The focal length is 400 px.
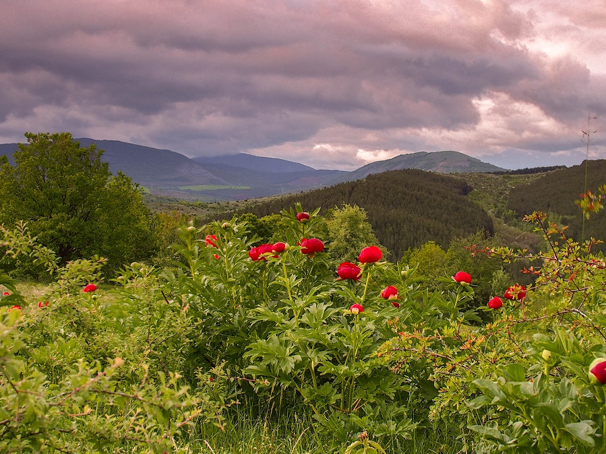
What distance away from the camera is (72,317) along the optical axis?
133 inches

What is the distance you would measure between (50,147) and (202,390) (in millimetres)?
29375

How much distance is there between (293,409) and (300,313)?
0.76 meters

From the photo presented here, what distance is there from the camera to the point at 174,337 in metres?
3.23

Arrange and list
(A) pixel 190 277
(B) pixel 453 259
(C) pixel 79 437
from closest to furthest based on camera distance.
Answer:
(C) pixel 79 437, (A) pixel 190 277, (B) pixel 453 259

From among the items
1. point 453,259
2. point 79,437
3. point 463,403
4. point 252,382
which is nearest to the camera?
point 79,437

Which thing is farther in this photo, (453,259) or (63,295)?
(453,259)

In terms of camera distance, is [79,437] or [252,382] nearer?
[79,437]

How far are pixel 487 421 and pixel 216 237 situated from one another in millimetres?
2502

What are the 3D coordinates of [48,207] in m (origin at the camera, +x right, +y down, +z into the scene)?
(-16.48, -1.27, 25.79)

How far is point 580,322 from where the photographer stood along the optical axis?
234cm

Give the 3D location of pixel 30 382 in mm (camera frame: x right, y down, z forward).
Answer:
(-828, 475, 1211)

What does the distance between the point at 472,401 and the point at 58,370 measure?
3.20 m

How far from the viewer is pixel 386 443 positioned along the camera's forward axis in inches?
107

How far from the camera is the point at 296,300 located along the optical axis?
291 centimetres

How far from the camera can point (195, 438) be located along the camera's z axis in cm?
273

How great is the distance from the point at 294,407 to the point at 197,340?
96cm

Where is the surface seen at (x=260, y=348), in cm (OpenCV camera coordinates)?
(-28, 79, 262)

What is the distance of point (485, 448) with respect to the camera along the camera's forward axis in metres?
2.05

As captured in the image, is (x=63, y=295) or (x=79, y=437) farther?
(x=63, y=295)

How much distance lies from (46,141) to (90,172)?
3.24 meters

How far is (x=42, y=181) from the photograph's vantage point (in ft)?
86.0

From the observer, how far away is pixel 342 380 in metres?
2.77
